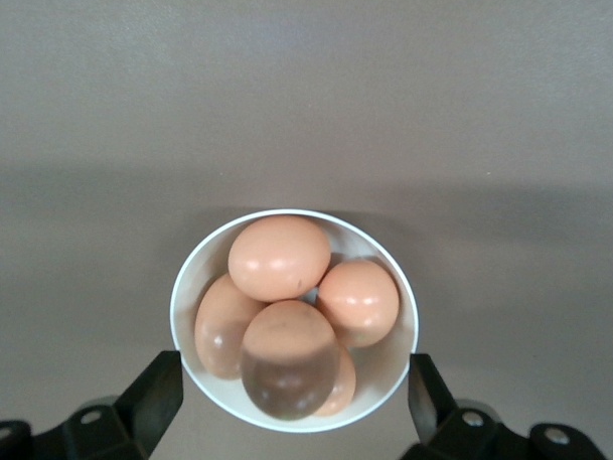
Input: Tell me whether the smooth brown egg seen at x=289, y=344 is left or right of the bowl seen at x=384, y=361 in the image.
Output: left
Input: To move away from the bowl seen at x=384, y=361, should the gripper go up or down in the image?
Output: up
